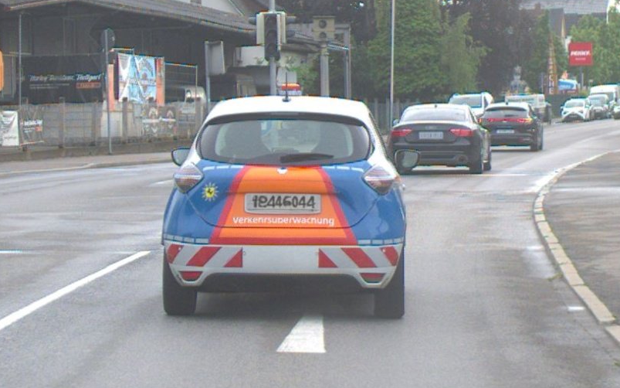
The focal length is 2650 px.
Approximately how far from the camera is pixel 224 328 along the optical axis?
672 inches

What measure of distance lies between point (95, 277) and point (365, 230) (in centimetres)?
440

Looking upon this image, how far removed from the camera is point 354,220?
694 inches

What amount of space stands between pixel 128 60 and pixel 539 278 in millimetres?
52762

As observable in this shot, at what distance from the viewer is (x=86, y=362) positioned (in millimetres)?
14696

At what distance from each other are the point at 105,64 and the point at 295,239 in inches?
2220

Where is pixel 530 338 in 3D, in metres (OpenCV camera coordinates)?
(1.37, 0.89, 16.56)

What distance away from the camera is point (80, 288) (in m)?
20.1

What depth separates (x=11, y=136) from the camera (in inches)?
2302

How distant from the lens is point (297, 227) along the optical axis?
17.6 meters

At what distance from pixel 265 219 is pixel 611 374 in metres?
3.80

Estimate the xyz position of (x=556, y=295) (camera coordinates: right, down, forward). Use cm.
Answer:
(184, 76, 1993)

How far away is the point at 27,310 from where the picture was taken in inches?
707

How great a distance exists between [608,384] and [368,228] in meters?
3.98

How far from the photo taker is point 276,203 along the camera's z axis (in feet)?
57.7

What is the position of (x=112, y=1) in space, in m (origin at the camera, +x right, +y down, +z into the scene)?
(-5.79, -5.58, 77.37)

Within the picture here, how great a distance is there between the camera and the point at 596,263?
22991 millimetres
